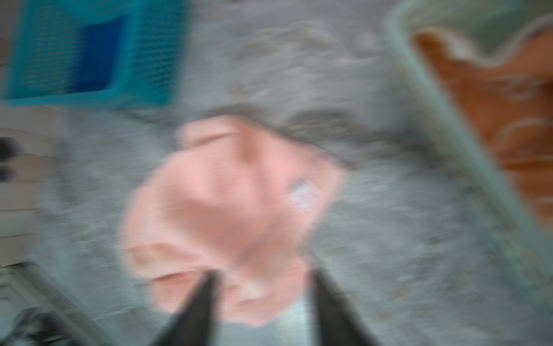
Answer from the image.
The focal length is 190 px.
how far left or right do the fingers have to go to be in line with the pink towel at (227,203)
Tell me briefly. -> Should be 4.0 cm to the left.
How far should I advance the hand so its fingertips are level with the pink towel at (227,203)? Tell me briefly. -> Around 12.7 cm to go.
